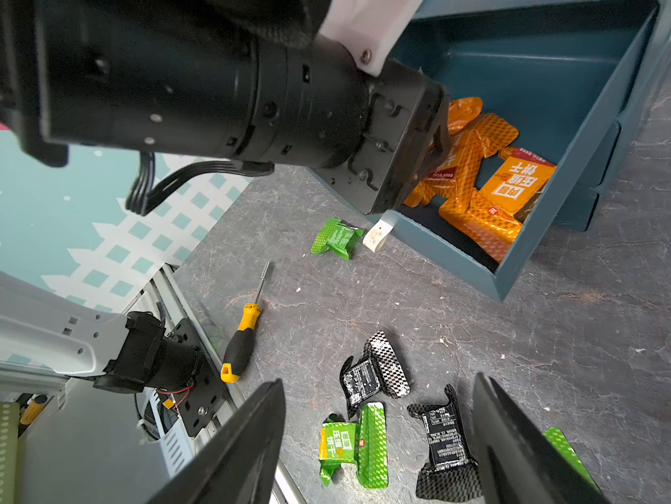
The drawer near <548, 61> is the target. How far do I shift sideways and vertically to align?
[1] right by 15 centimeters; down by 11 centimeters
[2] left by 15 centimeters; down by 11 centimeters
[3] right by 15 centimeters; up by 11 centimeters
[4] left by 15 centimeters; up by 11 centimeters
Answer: 3
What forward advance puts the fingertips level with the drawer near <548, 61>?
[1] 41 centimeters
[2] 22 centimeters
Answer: 2
